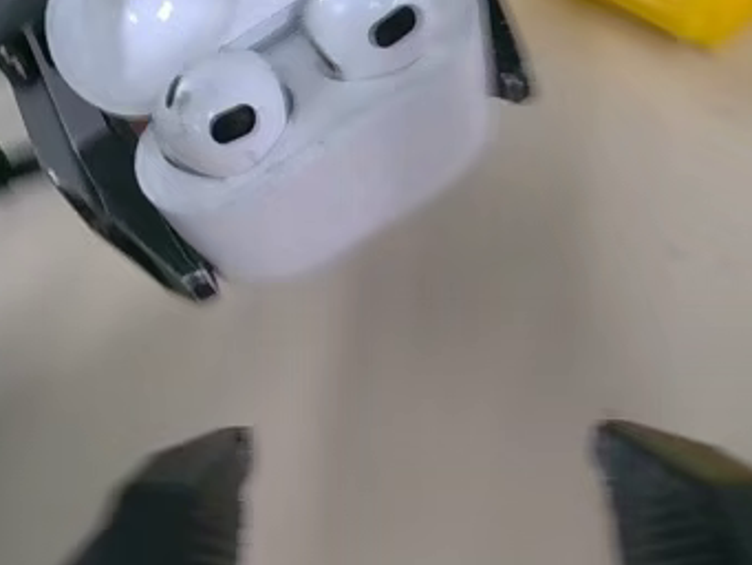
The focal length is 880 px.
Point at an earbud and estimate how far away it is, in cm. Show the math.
Position in the image: (221, 118)
Edge pixels: (164, 151), (280, 82)
Size in the image = sqrt((280 - 164)^2 + (151 - 82)^2) = 135 px
Actual size: about 1.8 cm
Depth = focal length * actual size / size in the image = 880 * 1.8 / 135 = 11.7 cm
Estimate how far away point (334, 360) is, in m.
0.253
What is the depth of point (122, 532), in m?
0.075
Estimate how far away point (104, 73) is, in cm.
11.6
